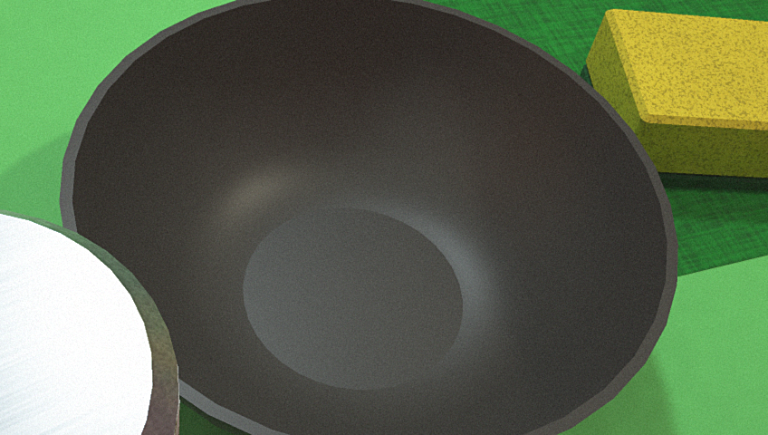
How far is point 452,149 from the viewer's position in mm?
326

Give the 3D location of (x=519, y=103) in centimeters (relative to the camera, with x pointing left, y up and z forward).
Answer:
(-4.2, 3.5, 31.6)

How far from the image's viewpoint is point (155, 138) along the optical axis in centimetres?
29.0

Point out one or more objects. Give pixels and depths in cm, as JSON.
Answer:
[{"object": "bowl", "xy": [376, 220], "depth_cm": 32.0}]

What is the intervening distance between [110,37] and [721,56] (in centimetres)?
21.6

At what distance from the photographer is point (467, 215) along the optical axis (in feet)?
1.055

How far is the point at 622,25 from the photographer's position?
0.358 meters

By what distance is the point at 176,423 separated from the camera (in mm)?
154

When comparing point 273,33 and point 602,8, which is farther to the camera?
point 602,8

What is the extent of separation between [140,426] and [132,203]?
0.457 ft

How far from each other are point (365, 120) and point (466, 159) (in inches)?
1.37

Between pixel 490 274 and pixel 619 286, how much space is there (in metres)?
0.047

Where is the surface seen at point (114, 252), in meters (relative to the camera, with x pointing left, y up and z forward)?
(0.070, -0.009, 0.262)

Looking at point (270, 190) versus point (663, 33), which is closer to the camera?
point (270, 190)

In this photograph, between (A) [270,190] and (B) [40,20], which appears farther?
(B) [40,20]

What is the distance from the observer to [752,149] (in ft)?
1.130

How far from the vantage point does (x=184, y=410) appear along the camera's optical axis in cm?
27.2

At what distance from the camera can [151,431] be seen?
0.149 meters
